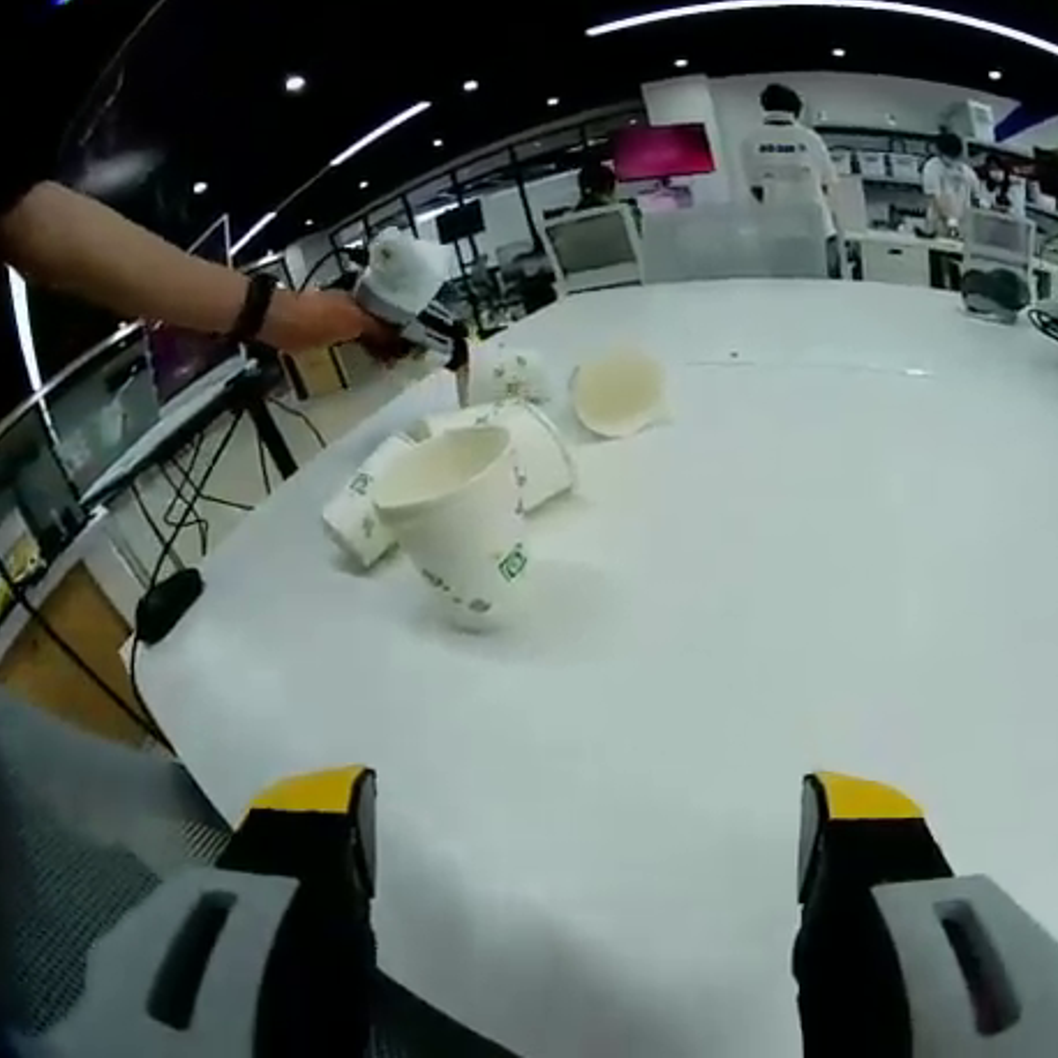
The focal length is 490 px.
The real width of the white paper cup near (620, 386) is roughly 3.0in.
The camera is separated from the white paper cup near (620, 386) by 15.3in.
